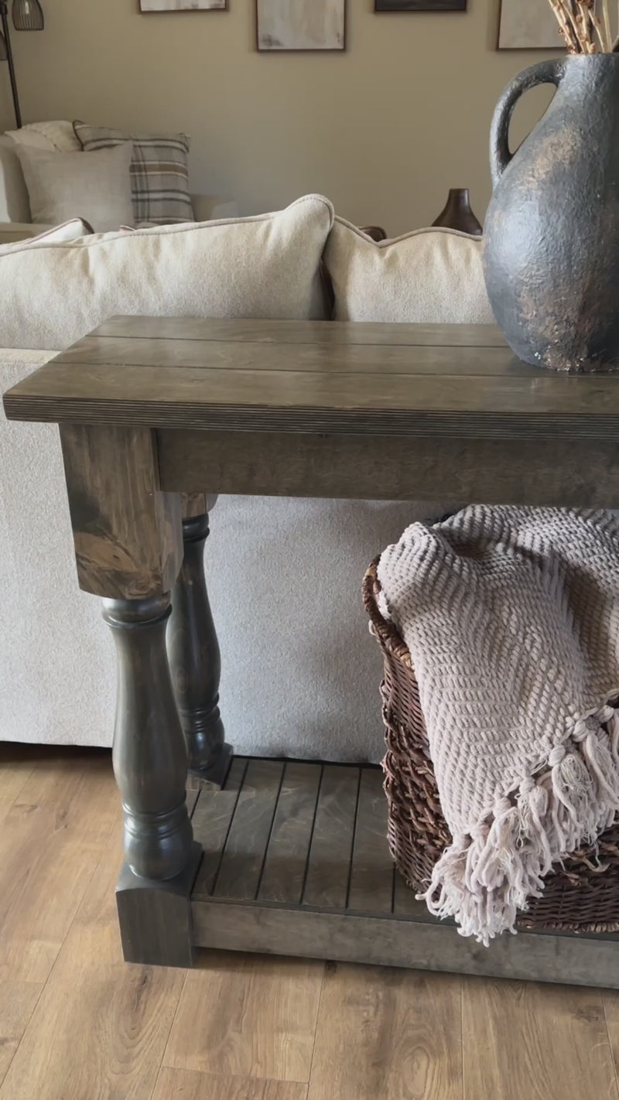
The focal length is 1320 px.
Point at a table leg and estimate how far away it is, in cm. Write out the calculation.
Location: (144, 680)
Edges: (114, 429), (166, 961)
Size in pixels = √((166 - 114)² + (961 - 429)²) = 535 px
Actual size ≈ 73.4 cm
Depth = focal length × actual size / size in pixels = 1320 × 73.4 / 535 = 181.1 cm
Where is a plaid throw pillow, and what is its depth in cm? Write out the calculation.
Location: (149, 172)
Edges: (73, 122), (193, 216)
Size in pixels = √((193 - 73)² + (216 - 122)²) = 152 px
Actual size ≈ 55.3 cm
Depth = focal length × actual size / size in pixels = 1320 × 55.3 / 152 = 480.2 cm
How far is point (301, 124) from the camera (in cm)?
529.7
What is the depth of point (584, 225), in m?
1.59
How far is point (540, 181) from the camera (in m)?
1.61
